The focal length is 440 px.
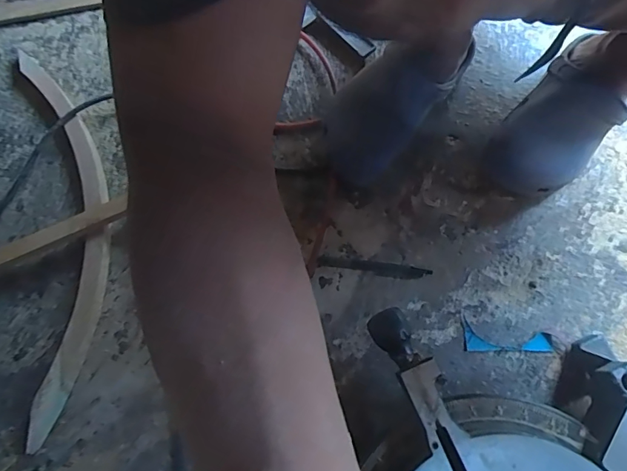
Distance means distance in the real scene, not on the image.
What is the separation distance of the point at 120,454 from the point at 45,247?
0.820 ft

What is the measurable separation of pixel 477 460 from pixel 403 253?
231 millimetres

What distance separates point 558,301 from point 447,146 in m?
0.234

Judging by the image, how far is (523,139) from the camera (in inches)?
19.85

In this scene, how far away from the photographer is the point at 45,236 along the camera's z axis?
1.645 ft

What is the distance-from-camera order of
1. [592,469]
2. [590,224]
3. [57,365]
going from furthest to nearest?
[590,224] → [57,365] → [592,469]

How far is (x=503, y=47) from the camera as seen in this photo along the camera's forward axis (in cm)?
62.0

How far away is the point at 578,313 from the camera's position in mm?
513

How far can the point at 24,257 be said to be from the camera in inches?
20.34

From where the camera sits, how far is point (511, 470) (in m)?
0.385

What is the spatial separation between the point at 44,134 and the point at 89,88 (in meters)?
0.088

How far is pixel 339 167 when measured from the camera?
538mm

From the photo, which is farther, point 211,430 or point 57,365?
point 57,365

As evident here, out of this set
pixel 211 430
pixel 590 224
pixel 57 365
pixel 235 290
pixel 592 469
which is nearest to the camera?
pixel 211 430

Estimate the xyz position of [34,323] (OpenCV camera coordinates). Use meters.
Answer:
(-0.325, 0.102, 0.516)

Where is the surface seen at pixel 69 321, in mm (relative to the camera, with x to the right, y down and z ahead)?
(-275, 97, 498)

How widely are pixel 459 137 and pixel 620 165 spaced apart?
0.207m

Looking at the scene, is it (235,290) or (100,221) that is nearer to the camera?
(235,290)

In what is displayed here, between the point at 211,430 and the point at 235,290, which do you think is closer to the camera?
the point at 211,430

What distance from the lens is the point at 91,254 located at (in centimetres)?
51.3

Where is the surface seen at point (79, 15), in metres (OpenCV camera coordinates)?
(-0.337, -0.317, 0.627)

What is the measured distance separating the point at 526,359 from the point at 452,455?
171 mm

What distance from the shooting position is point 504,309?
1.698ft
